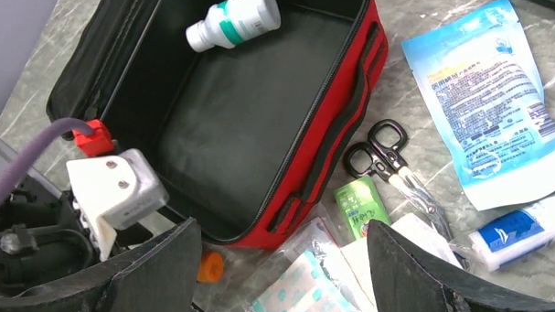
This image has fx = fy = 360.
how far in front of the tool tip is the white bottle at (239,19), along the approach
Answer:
28 cm ahead.
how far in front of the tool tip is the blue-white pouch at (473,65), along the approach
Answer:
20 cm ahead.
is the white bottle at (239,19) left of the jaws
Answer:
yes
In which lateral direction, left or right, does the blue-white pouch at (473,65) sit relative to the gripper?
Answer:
Right.
